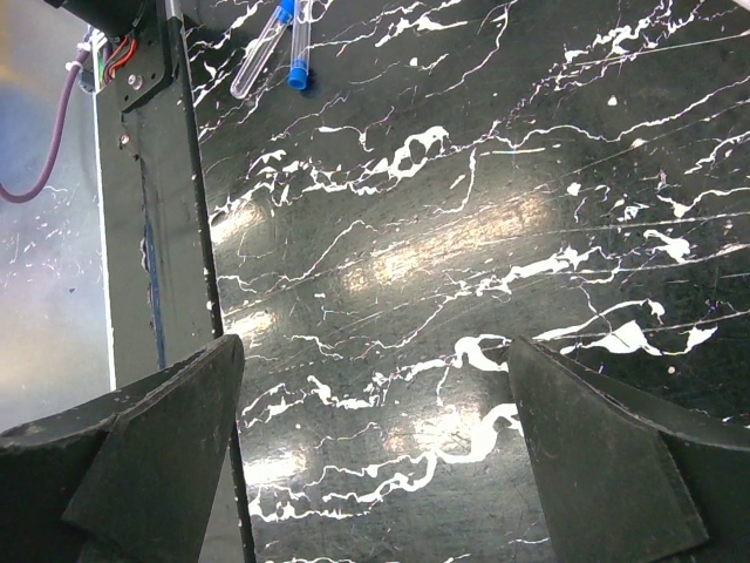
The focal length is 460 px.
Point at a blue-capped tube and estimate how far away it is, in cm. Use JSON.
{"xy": [259, 53], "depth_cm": 36.5}
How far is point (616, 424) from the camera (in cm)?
8.1
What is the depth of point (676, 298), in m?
0.210
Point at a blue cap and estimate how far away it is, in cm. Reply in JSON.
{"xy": [298, 75], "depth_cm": 32.9}
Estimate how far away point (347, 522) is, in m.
0.273
